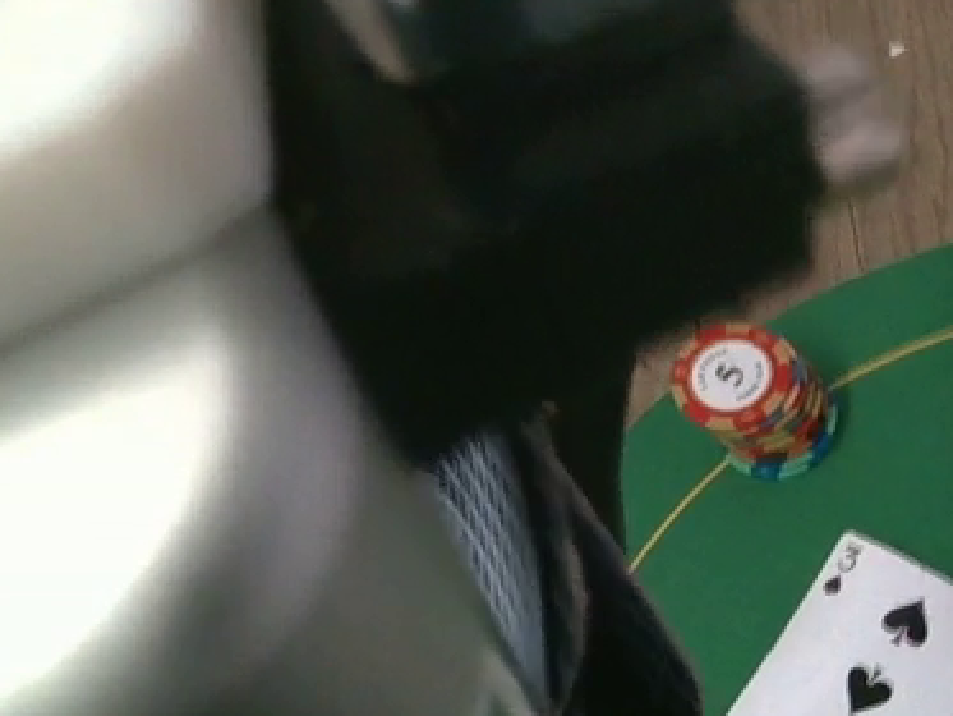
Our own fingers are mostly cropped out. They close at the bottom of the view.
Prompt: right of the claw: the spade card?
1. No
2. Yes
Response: 2

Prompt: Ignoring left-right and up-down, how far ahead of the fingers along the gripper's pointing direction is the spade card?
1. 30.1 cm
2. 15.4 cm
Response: 2

